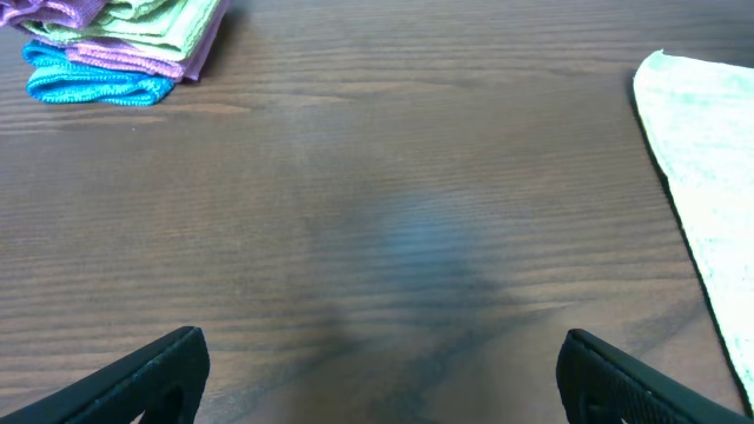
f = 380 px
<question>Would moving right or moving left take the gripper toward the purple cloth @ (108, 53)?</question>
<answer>left</answer>
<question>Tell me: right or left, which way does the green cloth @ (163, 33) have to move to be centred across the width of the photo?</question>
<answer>right</answer>
